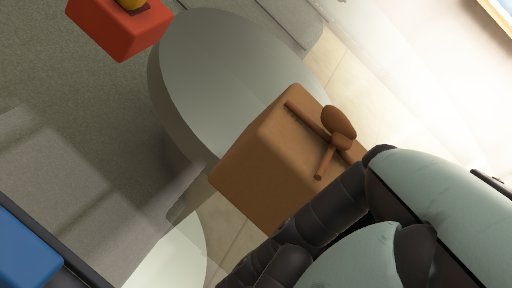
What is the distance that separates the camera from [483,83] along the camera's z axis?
2669 millimetres

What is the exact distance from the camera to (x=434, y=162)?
9.4 centimetres

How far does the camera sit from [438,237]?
7.0cm

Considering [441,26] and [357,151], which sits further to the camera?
[441,26]

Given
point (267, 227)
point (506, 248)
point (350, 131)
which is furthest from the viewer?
point (267, 227)

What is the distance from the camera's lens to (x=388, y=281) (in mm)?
71

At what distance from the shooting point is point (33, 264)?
0.246m

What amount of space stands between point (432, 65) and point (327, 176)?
2.682 m

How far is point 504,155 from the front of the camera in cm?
287.0

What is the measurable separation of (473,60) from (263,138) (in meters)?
2.732

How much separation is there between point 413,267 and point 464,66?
9.774 ft

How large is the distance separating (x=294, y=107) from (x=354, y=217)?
0.278 m

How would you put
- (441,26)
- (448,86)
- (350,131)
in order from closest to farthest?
(350,131) → (441,26) → (448,86)

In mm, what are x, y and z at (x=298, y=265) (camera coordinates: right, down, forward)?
(12, 35, 115)

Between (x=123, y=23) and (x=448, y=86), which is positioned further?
(x=448, y=86)

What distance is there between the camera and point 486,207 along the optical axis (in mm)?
70

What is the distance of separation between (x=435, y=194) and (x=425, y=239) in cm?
1.1

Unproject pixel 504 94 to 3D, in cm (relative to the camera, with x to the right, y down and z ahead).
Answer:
(166.9, -33.2, 265.5)

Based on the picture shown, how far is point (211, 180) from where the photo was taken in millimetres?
410

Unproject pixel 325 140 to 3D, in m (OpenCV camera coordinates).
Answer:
(0.070, -0.004, 0.399)

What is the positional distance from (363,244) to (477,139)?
322.8 cm

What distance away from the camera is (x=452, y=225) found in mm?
70

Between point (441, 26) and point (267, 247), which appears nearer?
point (267, 247)
